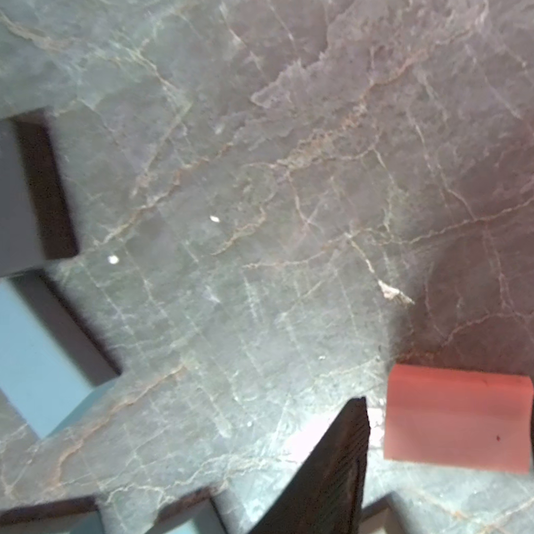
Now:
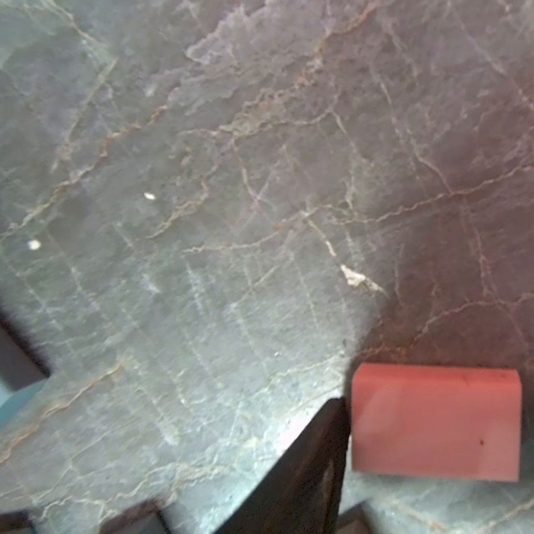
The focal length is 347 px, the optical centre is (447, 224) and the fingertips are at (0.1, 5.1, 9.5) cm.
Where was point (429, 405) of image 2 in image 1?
[456, 403]
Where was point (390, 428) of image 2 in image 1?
[416, 425]
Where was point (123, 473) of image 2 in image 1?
[181, 463]
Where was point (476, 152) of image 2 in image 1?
[497, 184]
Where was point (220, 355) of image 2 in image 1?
[271, 358]
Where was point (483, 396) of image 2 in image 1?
[499, 397]
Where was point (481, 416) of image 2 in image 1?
[497, 415]
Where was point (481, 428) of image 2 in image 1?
[497, 426]
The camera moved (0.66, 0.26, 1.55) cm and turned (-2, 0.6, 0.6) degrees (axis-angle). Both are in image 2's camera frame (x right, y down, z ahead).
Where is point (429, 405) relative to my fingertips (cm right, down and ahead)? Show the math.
Match in image 1: (456, 403)
Lens distortion: small
Without the rotation = (456, 403) rotated by (2, -0.6, -0.6) degrees = (454, 388)
Disparity in x = 454 - 429 = 25 px
Pixels from centre = 454 - 447 = 7 px
Depth = (focal length · move right - pixels from centre · move ahead) / disparity = (347 · 0.66 - 7 · 1.55) / 25 = (229.02 - 10.85) / 25 = 218.17 / 25 = 8.7 cm
Right of the camera ≈ -0.5 cm
Down from the camera ≈ 4.3 cm
Offset = (right, down, depth) - fingertips = (-0.5, 4.3, 8.7) - (0.1, 5.1, 9.5) = (-0.6, -0.8, -0.8) cm
Between the fingers? maybe
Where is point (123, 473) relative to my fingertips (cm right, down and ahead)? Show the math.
Match in image 1: (181, 463)
Lens distortion: small
Without the rotation = (181, 463) rotated by (2, -0.6, -0.6) degrees = (184, 450)
Disparity in x = 184 - 123 = 61 px
Pixels from centre = 184 - 447 = -263 px
Depth = (focal length · move right - pixels from centre · move ahead) / disparity = (347 · 0.66 - (-263) · 1.55) / 61 = (229.02 - (-407.65)) / 61 = 636.67 / 61 = 10.4 cm
Right of the camera ≈ -9.8 cm
Down from the camera ≈ 7.0 cm
Offset = (right, down, depth) - fingertips = (-9.8, 7.0, 10.4) - (0.1, 5.1, 9.5) = (-9.9, 1.9, 0.9) cm
Between the fingers? no
